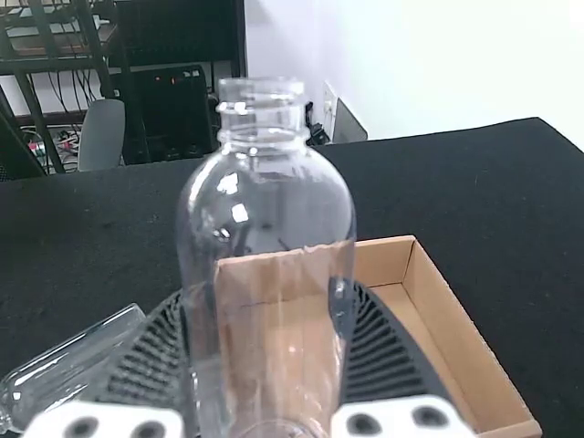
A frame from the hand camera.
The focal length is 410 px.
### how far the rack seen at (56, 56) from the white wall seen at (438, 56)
Measured in 3D, the distance from the rack seen at (56, 56) to the white wall seen at (438, 56) is 102.6 cm.

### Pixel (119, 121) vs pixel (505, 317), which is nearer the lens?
Out of pixel (119, 121) and pixel (505, 317), closest to the camera is pixel (505, 317).

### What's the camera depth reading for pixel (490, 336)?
Pixel (490, 336) lies at roughly 29.8 cm from the camera.

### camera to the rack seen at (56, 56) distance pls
The z-distance from the camera to the rack seen at (56, 56) is 116.7 cm.

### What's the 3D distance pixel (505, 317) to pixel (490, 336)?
The Euclidean distance from pixel (505, 317) to pixel (490, 336) measures 2.3 cm.

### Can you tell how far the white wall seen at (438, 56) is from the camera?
The estimated depth of the white wall seen at (438, 56) from the camera is 74.4 cm.

